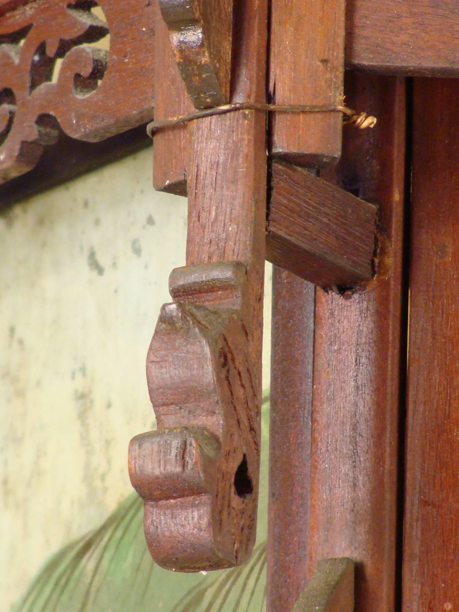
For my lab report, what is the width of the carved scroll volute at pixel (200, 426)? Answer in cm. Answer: roughly 1.7cm
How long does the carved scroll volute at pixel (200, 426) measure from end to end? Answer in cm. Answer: roughly 4.2cm
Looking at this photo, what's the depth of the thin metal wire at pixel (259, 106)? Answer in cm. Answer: roughly 21.6cm
